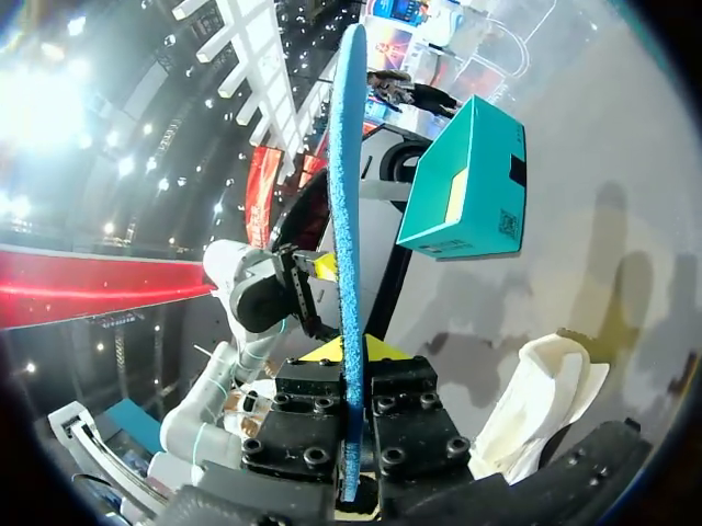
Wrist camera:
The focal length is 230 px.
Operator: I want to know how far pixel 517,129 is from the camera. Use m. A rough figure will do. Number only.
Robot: 0.36
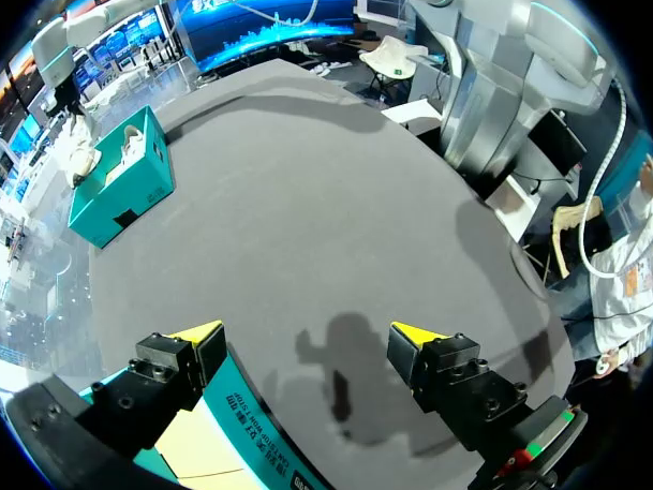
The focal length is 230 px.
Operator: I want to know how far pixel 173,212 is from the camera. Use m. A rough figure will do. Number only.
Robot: 0.44
